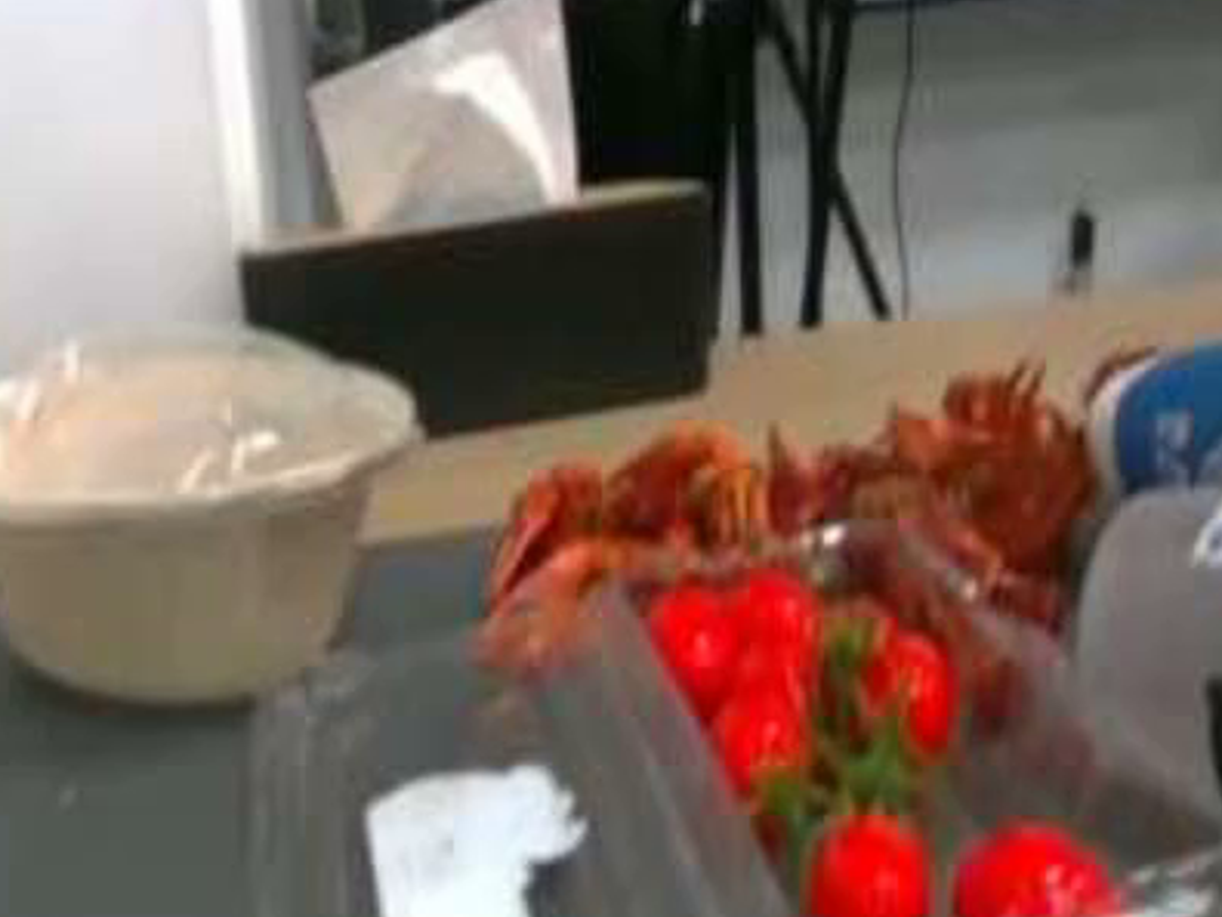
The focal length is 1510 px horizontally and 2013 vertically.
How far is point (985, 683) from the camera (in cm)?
39.5
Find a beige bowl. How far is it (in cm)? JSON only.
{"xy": [149, 498], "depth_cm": 44.3}
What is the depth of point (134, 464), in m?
0.564
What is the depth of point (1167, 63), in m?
2.870
